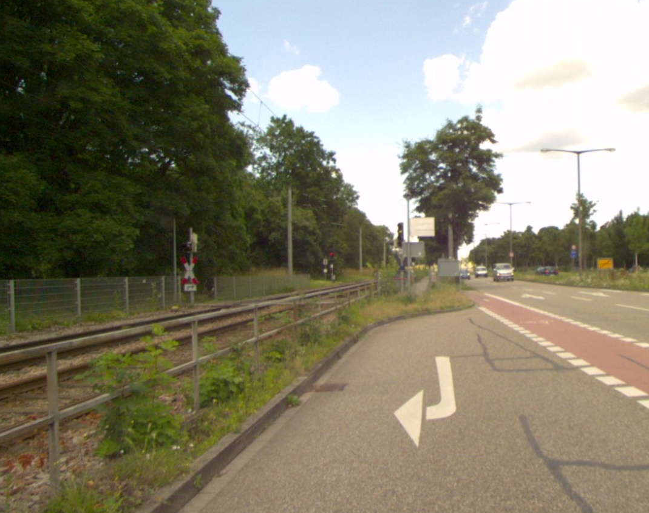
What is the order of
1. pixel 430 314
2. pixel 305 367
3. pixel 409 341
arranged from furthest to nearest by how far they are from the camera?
pixel 430 314
pixel 409 341
pixel 305 367

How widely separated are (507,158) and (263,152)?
37337 mm

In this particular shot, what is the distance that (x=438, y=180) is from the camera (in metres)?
39.7

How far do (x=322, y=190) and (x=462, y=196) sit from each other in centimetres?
2644

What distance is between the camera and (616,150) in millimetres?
37983

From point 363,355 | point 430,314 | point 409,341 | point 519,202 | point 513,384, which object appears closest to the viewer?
point 513,384

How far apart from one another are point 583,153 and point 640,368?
35.1 meters

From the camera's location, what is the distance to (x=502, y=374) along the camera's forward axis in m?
8.17

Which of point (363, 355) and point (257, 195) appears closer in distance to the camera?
point (363, 355)

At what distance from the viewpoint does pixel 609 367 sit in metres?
7.91

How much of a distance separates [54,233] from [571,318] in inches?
720

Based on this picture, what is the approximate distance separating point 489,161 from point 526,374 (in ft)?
113

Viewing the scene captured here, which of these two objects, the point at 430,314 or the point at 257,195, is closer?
the point at 430,314

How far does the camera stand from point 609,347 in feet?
31.7

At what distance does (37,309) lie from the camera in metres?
22.8

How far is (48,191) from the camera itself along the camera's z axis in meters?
23.5

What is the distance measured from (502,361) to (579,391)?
2.54 m

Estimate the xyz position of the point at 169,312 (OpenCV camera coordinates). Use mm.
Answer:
(-5654, 2174, 23239)

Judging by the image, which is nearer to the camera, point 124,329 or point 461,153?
point 124,329

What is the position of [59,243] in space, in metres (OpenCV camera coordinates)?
(-8.93, -0.42, 22.04)

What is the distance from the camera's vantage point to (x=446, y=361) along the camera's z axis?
9718mm

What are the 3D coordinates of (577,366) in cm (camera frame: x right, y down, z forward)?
(411, 177, 822)

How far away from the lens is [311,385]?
7937mm
